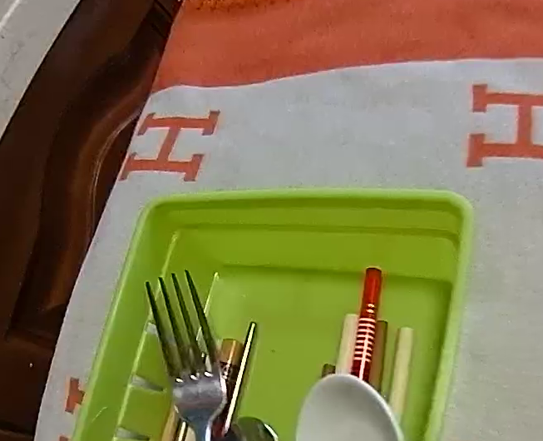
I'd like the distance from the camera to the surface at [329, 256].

I'd estimate 7.2 in.

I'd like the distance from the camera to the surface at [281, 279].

I'd estimate 7.8 in.

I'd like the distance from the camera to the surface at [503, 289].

I'd estimate 6.4 in.

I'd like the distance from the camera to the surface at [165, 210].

I'd estimate 7.4 in.

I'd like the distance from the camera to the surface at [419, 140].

I'd estimate 8.2 in.

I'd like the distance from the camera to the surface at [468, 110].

I'd estimate 8.0 in.

